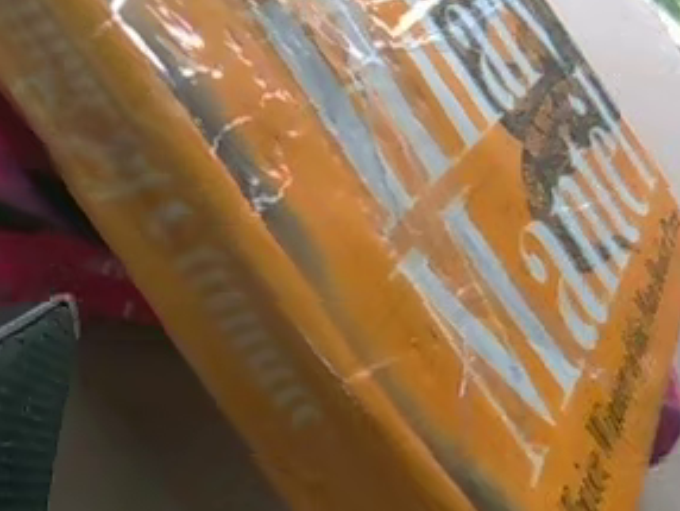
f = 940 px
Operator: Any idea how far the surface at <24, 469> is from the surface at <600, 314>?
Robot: Around 12.9 cm
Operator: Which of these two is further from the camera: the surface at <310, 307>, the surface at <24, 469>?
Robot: The surface at <310, 307>
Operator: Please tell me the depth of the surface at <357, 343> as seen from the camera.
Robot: Around 11.7 cm
